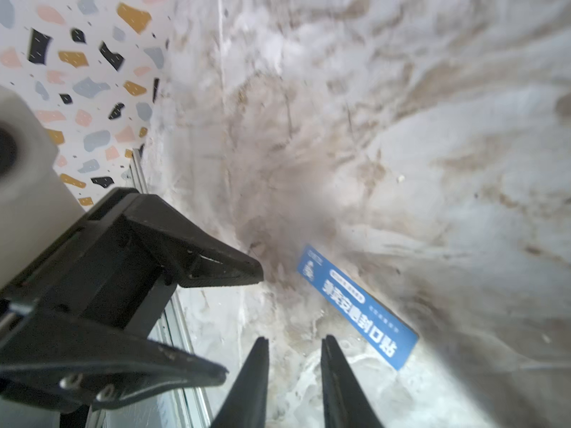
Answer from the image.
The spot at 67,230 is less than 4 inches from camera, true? no
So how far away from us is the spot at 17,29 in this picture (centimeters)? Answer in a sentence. The estimated depth of the spot at 17,29 from the camera is 42.0 centimeters.
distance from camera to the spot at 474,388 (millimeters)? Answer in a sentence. Relative to the camera, the spot at 474,388 sits at a depth of 91 millimeters.
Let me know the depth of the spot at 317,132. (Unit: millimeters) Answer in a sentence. The z-distance from the camera to the spot at 317,132 is 162 millimeters.
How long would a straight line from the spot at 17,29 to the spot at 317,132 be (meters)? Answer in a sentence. The segment joining the spot at 17,29 and the spot at 317,132 has a length of 0.587 meters.
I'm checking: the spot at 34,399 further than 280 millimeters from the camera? no
